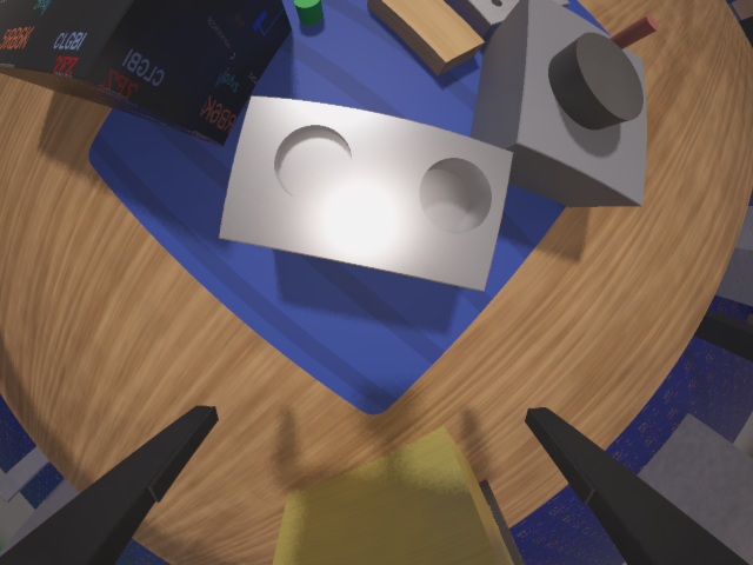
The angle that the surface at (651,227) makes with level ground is 0°.
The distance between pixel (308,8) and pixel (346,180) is 0.123m.
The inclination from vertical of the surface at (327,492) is 0°.
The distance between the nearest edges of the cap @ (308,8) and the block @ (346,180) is 0.078m.
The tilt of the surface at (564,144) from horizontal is 0°.
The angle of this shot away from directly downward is 11°.
